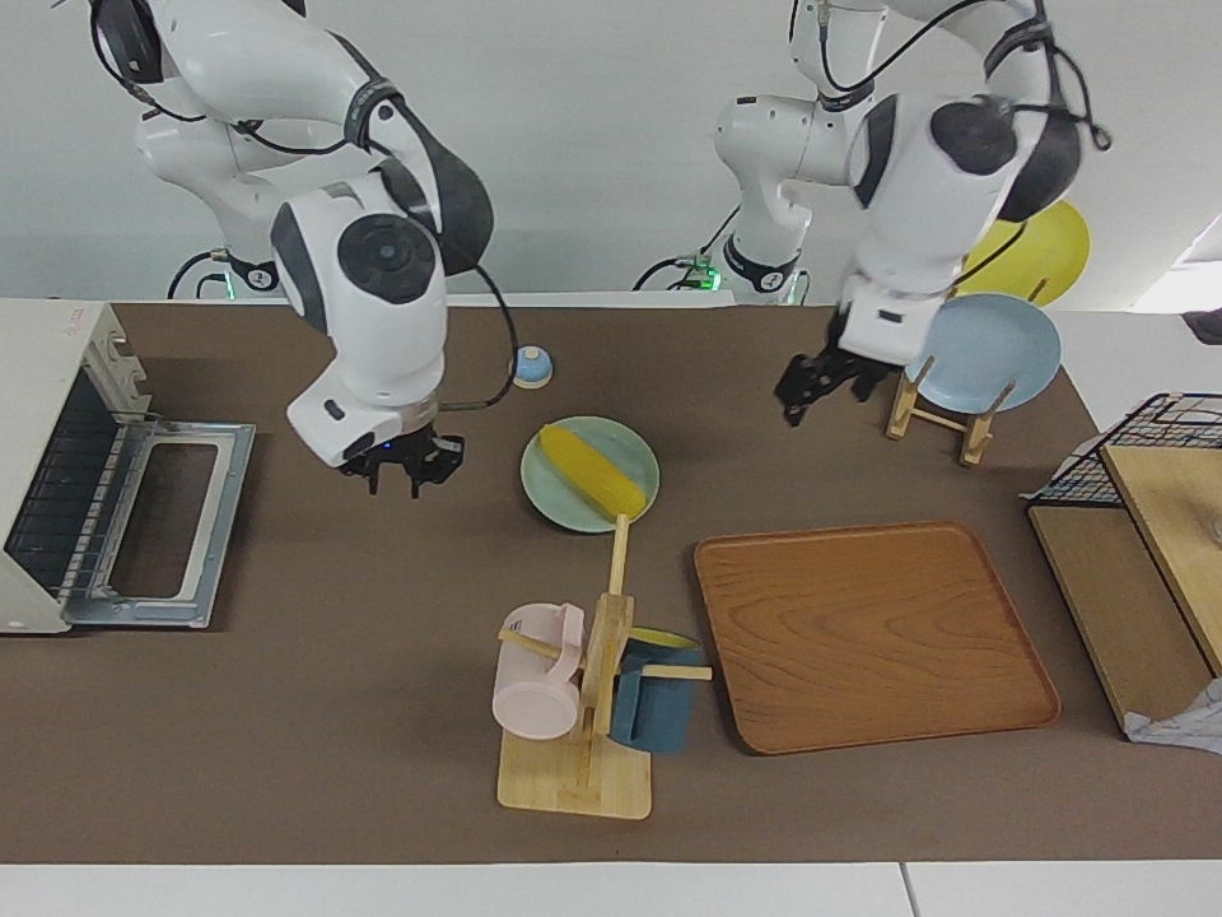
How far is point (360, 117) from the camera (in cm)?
67.0
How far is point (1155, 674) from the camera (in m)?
0.896
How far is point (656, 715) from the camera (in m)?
0.685
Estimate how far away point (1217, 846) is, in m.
0.809
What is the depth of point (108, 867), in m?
0.775
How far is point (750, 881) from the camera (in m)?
0.777
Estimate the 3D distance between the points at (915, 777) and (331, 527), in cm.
73.0
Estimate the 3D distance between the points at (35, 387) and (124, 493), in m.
0.176
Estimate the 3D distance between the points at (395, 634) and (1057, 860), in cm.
73.2
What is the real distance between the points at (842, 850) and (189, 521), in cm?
83.7
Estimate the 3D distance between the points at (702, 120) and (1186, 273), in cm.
148.2
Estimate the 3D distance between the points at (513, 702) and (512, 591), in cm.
27.6
